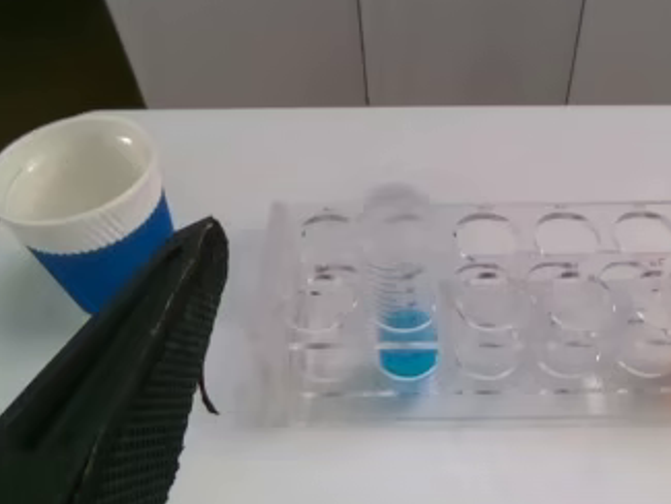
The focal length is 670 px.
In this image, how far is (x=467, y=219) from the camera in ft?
1.015

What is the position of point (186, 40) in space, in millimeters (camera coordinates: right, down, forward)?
(-231, -336, 1103)

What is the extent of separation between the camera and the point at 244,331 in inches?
14.35

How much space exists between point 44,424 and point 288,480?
0.780 feet

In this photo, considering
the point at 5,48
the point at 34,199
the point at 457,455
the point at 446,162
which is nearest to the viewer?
the point at 457,455

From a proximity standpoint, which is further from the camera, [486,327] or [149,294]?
[486,327]

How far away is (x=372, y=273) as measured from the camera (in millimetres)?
294

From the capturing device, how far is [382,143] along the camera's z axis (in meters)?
0.453

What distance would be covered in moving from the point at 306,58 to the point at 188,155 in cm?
79.4

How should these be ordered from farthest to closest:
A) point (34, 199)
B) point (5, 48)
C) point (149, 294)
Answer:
point (5, 48), point (34, 199), point (149, 294)

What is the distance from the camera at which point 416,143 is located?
449mm

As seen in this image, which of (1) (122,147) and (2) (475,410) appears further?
(1) (122,147)

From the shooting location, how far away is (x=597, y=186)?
0.403 m

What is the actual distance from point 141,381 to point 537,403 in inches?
10.26

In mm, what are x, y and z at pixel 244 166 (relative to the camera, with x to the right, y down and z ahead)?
(-58, -57, 454)

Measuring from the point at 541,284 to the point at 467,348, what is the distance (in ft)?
0.139

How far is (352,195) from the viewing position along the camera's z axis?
42.4 centimetres

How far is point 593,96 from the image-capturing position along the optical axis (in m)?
1.162

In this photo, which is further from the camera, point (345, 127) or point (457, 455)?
point (345, 127)

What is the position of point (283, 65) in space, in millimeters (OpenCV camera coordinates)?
(-86, -329, 1203)

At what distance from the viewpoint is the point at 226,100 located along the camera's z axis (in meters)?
1.203

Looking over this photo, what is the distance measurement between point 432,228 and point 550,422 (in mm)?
108

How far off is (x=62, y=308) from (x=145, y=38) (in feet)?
2.581
